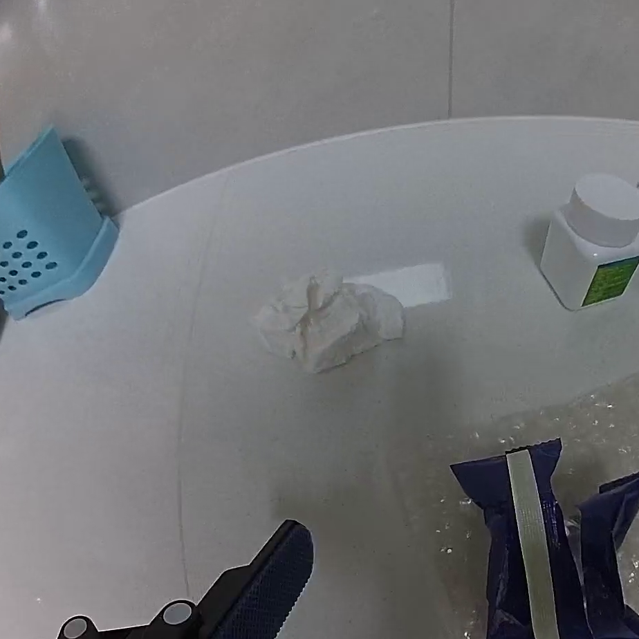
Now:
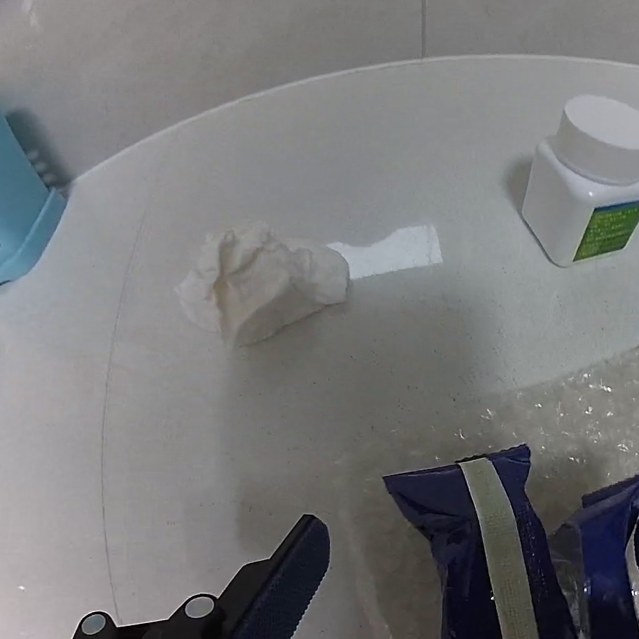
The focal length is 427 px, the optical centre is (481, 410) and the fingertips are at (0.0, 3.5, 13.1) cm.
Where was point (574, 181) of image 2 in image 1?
[582, 244]
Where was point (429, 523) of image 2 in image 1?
[482, 500]
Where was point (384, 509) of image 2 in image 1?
[443, 492]
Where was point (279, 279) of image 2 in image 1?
[351, 317]
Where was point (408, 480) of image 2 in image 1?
[467, 467]
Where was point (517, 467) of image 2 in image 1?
[548, 459]
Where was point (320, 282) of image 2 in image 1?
[382, 321]
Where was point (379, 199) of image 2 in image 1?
[420, 250]
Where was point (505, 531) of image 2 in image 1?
[533, 510]
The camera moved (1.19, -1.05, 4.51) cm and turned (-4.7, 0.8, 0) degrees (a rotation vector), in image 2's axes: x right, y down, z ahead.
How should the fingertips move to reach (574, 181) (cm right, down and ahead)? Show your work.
Match in image 1: (582, 244)
Lens distortion: too large to triangulate
Estimated depth ≈ 13.6 cm
Right of the camera ≈ 3.4 cm
Down from the camera ≈ -8.3 cm
From the fingertips = (right, down, depth) - fingertips = (3.4, -8.3, 13.6) - (0.0, 3.5, 13.1) = (3.4, -11.8, 0.5) cm
If I closed now, would that point be between the fingertips? no
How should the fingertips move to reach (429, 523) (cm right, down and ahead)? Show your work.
Match in image 1: (482, 500)
Lens distortion: small
Corrected for the turn = (482, 500) rotated by (4.7, -0.8, 0) degrees = (476, 464)
Shift in y = 464 - 523 = -59 px
Pixels from centre = 464 - 410 = 54 px
Depth = (focal length * move down - pixels from centre * move ahead) / shift = (427 * (-1.05) - 54 * 4.51) / (-59) = (-448.35 - 243.54) / (-59) = -691.89 / (-59) = 11.7 cm
Right of the camera = (x - centre x) * depth / focal length = (429 - 481) * 11.7 / 427 = -1.4 cm
Down from the camera = (y - centre y) * depth / focal length = (523 - 410) * 11.7 / 427 = 3.1 cm
From the fingertips = (right, down, depth) - fingertips = (-1.4, 3.1, 11.7) - (0.0, 3.5, 13.1) = (-1.4, -0.4, -1.4) cm
If I closed now, would that point be between the fingertips? yes
